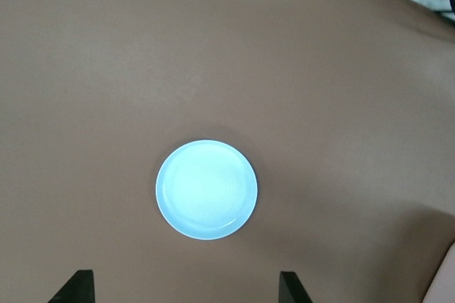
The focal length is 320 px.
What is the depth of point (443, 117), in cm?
56.4
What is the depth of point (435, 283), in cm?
58.3
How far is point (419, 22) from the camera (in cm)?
54.4
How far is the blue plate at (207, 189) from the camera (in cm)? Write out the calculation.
Real span ~ 18.9 cm
Edge pixels: (170, 225), (242, 154)
Span in the image = sqrt((242 - 170)**2 + (225 - 154)**2) = 101 px
Distance = focal length * real span / span in the image = 320 * 18.9 / 101 = 59.9 cm
